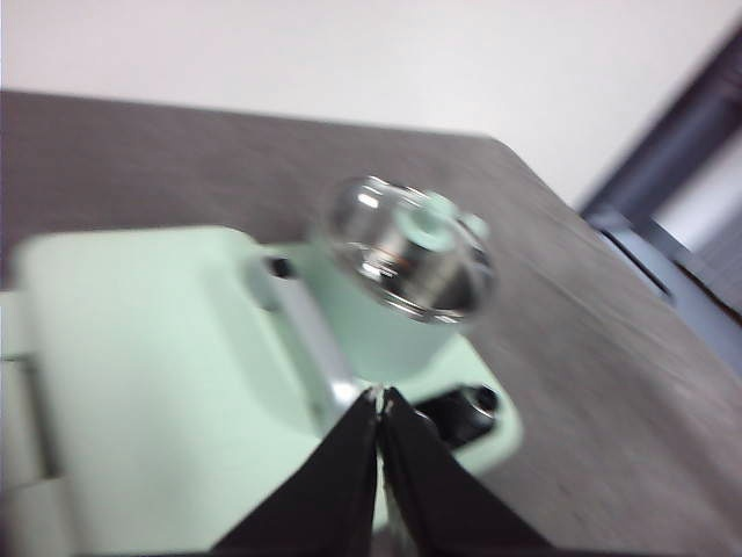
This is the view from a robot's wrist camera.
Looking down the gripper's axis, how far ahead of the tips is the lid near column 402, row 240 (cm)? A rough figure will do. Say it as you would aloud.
Thirty-three centimetres.
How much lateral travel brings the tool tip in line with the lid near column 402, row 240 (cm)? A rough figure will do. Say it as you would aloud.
Two centimetres to the right.
